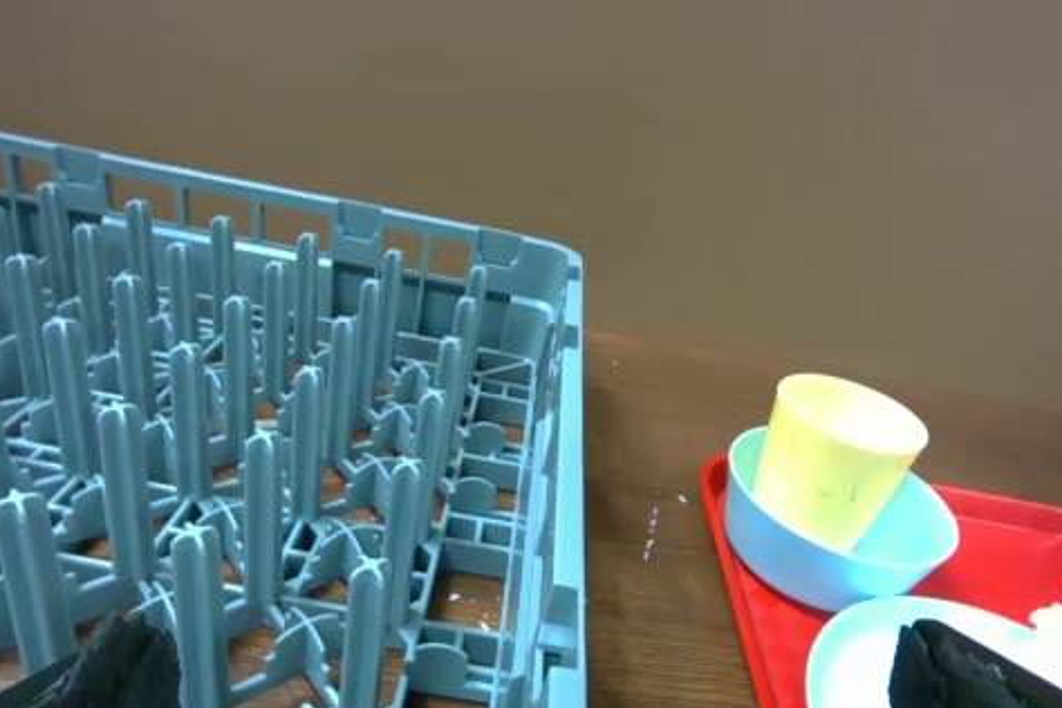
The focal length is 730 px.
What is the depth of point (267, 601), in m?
0.283
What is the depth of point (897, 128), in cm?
54.6
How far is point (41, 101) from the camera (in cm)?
54.7
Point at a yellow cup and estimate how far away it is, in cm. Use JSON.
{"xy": [845, 440], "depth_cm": 34.3}
